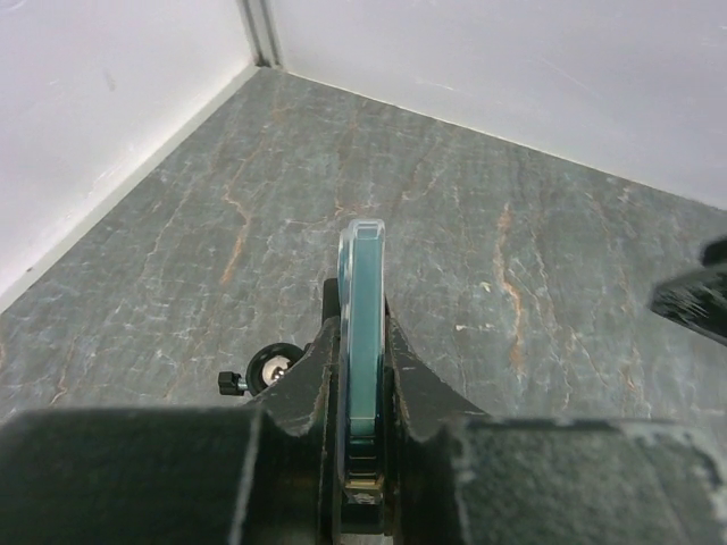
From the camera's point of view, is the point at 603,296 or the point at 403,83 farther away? The point at 403,83.
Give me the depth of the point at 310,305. 0.397 m.
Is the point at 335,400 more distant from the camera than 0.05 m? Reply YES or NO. YES.
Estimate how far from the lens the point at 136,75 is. 0.475 m.
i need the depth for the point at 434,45 0.506 m.
